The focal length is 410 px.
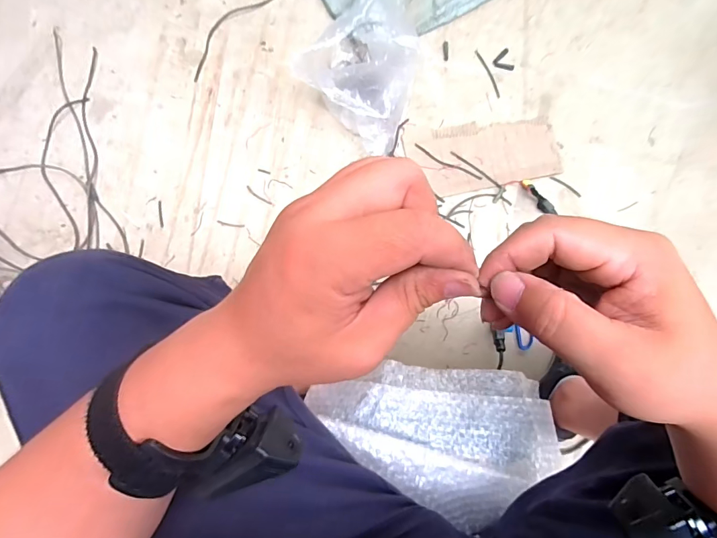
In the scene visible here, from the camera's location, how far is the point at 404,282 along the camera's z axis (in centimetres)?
17.1

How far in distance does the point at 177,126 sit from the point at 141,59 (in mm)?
165

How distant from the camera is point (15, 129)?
0.866 m

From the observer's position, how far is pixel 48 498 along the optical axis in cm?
21.3

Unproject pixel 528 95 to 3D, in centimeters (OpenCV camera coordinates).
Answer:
(35.3, -35.5, 80.7)

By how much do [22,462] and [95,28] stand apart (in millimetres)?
962

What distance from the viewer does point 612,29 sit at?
0.814 meters

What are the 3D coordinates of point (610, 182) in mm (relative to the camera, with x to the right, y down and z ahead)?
(506, -173, 769)

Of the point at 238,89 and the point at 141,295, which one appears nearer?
the point at 141,295

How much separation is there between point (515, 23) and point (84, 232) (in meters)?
0.958

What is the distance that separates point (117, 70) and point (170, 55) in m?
0.107

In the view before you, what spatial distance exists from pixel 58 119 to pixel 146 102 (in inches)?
6.60

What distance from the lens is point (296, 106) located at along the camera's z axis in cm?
83.3

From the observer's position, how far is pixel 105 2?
89.8 cm

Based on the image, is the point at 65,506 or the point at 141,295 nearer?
the point at 65,506

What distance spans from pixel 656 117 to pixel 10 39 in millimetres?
1327

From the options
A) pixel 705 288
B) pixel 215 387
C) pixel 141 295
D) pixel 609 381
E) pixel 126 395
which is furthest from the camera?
pixel 705 288

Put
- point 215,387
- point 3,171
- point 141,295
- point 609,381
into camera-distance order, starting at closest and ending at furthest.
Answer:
point 609,381, point 215,387, point 141,295, point 3,171

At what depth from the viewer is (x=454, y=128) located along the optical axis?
2.634 ft

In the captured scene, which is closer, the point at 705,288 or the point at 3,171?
the point at 705,288

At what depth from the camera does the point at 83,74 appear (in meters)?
0.873

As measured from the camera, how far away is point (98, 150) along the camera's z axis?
84.4 cm

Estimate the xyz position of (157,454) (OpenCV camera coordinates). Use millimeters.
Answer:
(-93, 87, 201)
